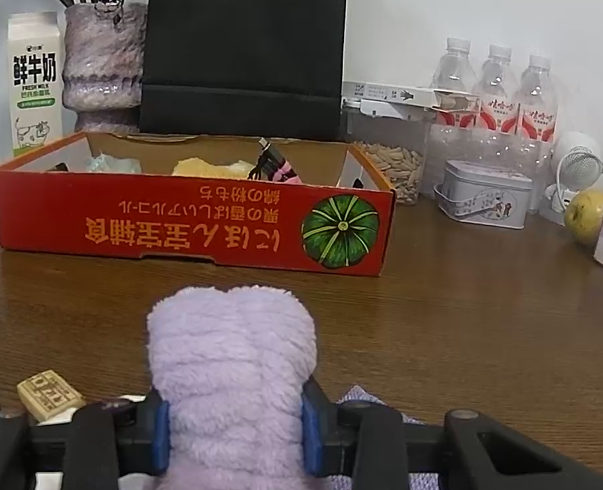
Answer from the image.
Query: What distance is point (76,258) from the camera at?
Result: approximately 36.8 cm
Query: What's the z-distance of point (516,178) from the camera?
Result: approximately 56.4 cm
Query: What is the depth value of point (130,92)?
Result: approximately 59.2 cm
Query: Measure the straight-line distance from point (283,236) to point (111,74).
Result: approximately 36.9 cm
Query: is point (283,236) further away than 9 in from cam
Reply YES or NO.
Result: YES
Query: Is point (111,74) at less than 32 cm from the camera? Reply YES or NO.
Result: NO
